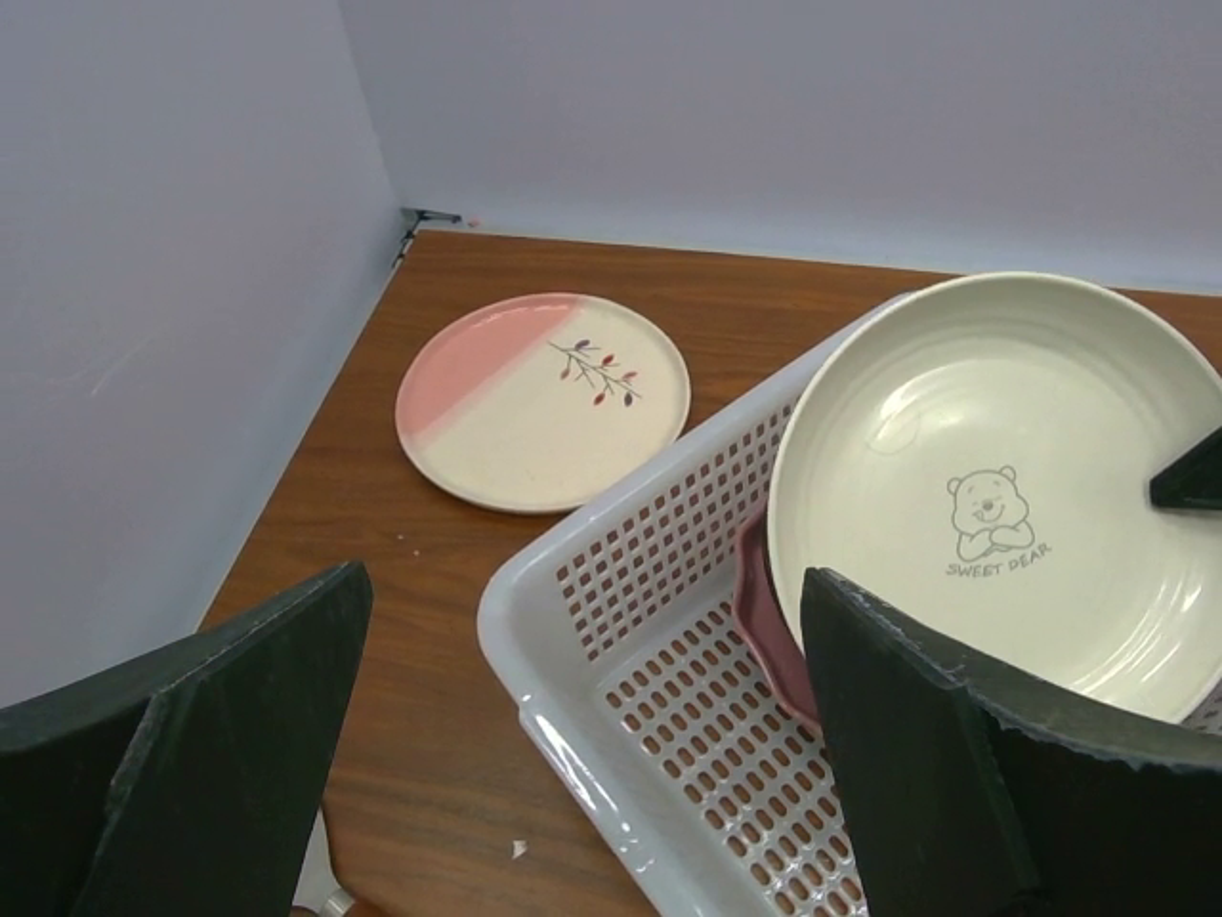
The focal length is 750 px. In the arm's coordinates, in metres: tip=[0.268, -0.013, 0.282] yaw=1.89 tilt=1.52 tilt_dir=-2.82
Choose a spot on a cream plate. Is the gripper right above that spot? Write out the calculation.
Cream plate: at (545, 392)
Going straight down, the gripper lands at: (620, 805)
Error right in the picture ≈ -0.055 m
Error up in the picture ≈ 0.299 m
Picture right, in the arm's axes = (cos(yaw), sin(yaw)) = (cos(1.89), sin(1.89)) = (-0.314, 0.949)
Picture up, in the arm's axes = (-sin(yaw), cos(yaw)) = (-0.949, -0.314)
Move = error right × picture right + error up × picture up = -0.055 × (-0.314, 0.949) + 0.299 × (-0.949, -0.314) = (-0.266, -0.146) m
Goal = tip + move = (0.268, -0.013) + (-0.266, -0.146) = (0.002, -0.159) m
Length of the move = √((-0.266)² + (-0.146)²) = 0.303 m
Lined up (within 0.02 m)? 0.303 ≥ 0.02, so no
